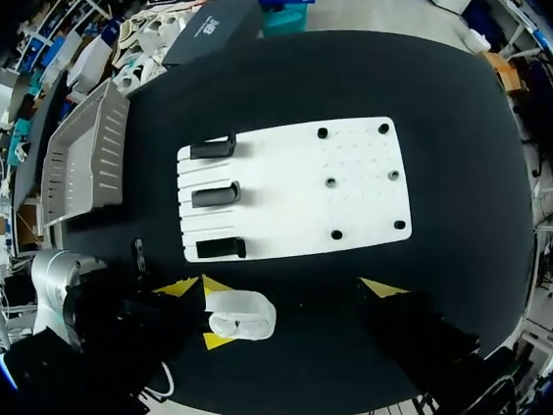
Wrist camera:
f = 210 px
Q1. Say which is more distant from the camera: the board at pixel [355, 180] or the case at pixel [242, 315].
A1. the board

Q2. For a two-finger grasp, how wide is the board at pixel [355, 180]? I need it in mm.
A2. 160 millimetres

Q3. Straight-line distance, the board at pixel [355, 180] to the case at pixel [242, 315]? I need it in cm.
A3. 18.9 centimetres

